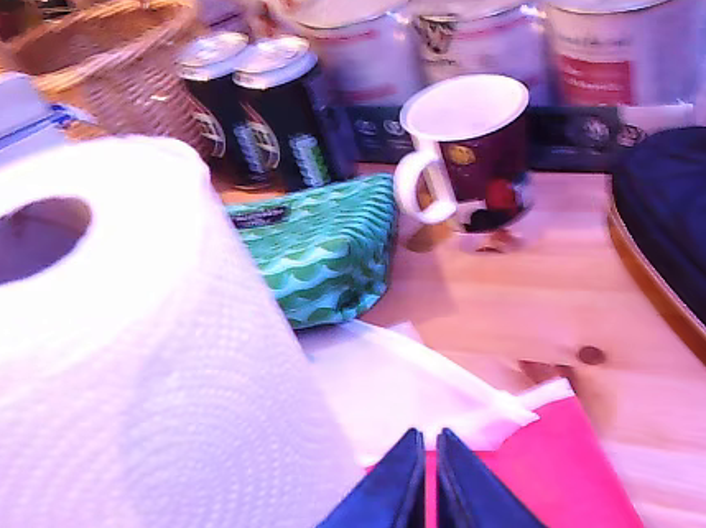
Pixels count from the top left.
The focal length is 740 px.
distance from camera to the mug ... 0.461 m
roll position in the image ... (94,375)
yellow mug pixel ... no yellow mug visible
